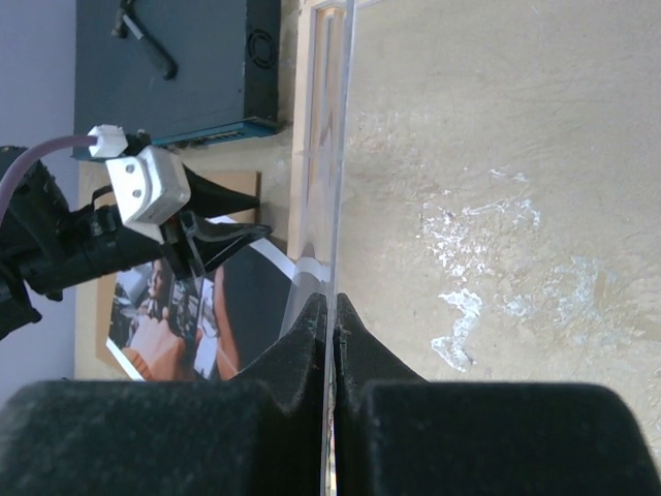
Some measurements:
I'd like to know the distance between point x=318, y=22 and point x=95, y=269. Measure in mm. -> 292
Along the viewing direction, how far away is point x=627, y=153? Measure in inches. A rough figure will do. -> 10
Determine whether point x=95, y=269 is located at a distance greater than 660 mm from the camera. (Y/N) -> N.
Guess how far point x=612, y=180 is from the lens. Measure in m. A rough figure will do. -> 0.26
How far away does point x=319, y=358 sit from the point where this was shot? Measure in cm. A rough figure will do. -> 9
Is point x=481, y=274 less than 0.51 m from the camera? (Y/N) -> Y.
